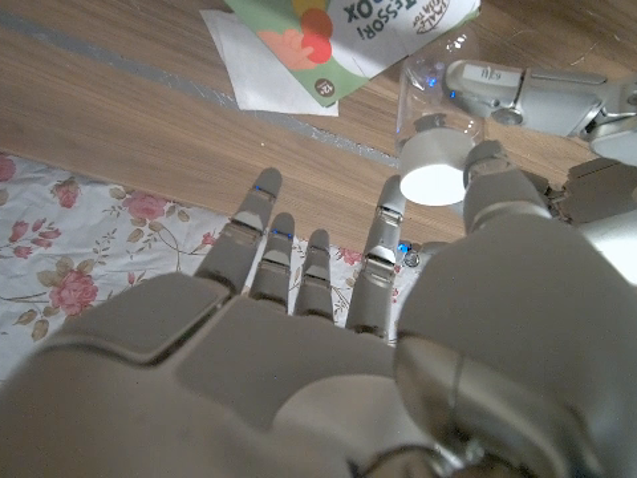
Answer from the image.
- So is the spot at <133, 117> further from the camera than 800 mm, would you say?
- Nope.
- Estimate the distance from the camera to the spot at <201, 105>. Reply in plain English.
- The depth is 335 mm.
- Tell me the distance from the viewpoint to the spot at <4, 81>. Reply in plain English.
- Maybe 357 mm.
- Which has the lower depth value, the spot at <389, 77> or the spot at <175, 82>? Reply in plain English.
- Closer: the spot at <389, 77>
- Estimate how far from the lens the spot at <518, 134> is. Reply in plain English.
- Estimated at 288 mm.
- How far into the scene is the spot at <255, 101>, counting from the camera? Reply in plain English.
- I'd say 307 mm.
